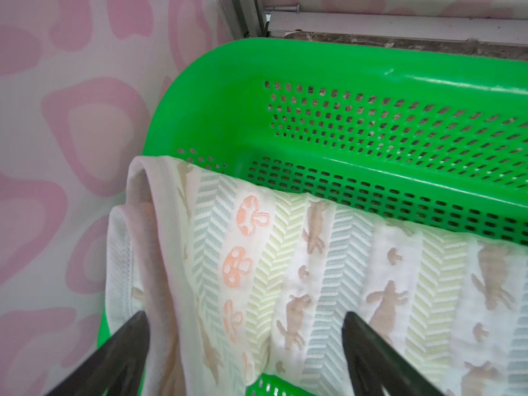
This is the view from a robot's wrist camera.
<question>Is the cloth at [275, 260] to the right of the parallel jaws?</question>
<answer>yes</answer>
<question>Getting the green basket at [424, 138] to the cloth at [275, 260] means moving it which way on screen, right or left?</question>
<answer>left</answer>
<question>In the image, should the green basket at [424, 138] move up or down to reach the cloth at [275, 260]?</question>
<answer>down</answer>
